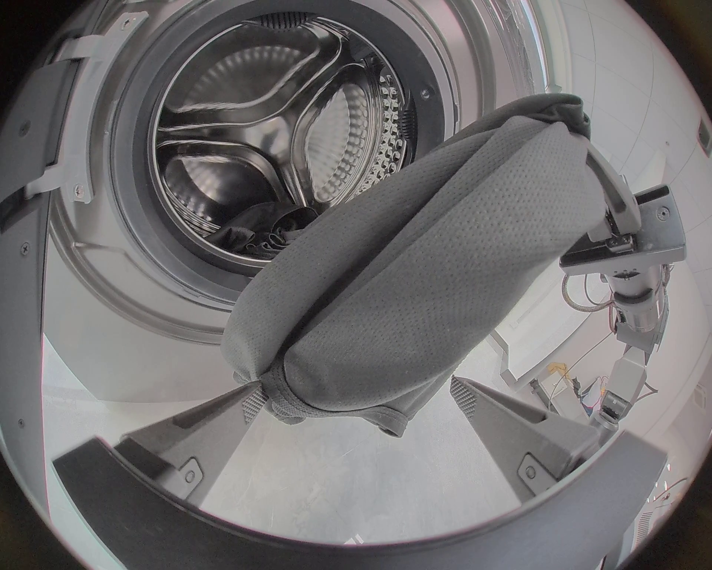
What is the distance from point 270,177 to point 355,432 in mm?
651

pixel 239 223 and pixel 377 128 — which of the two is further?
pixel 377 128

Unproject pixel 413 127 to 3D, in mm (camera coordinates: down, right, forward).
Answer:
(-194, 72, 191)

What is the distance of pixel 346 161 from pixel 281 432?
0.660 meters

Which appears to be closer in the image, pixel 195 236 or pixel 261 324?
pixel 261 324

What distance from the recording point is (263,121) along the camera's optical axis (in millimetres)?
262

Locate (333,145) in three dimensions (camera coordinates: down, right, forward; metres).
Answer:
(-0.325, -0.052, 0.390)

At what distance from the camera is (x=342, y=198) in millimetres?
490

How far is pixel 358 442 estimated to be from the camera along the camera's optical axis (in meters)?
0.415

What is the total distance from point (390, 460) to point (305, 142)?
2.653 ft

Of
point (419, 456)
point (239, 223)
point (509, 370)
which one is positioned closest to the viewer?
point (239, 223)

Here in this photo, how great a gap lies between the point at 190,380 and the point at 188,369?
46 mm

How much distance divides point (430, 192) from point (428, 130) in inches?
7.37

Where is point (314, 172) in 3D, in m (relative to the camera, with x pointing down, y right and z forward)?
(-0.268, -0.097, 0.416)

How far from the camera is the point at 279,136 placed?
0.980 ft

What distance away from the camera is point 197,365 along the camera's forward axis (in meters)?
0.221

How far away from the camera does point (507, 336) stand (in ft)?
6.370

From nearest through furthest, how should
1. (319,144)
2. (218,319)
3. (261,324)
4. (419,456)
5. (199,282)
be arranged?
(261,324)
(199,282)
(218,319)
(319,144)
(419,456)

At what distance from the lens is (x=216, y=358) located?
23.1 cm

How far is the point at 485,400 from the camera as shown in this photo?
0.208 feet

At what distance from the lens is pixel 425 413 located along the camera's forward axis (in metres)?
0.619

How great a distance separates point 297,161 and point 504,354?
244.6cm

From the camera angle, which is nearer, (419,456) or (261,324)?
(261,324)
